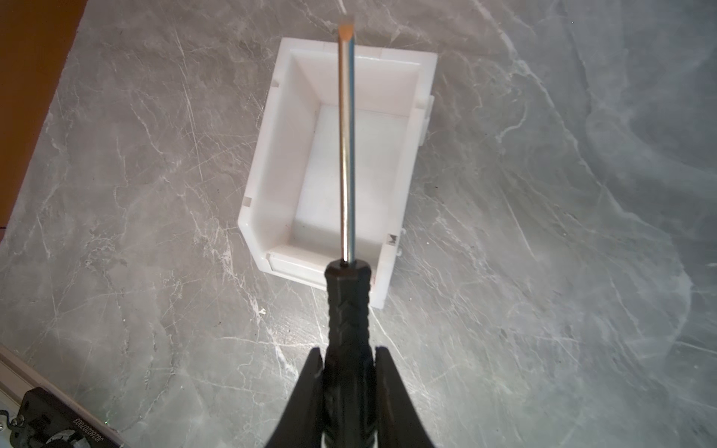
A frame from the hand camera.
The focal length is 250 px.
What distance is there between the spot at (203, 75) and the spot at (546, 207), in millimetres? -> 402
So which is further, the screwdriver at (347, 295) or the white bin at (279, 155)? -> white bin
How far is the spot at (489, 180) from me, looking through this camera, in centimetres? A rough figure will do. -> 24
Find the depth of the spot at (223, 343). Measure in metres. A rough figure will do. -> 0.28
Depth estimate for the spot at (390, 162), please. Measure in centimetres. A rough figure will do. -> 26
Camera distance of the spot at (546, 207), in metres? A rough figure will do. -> 0.23
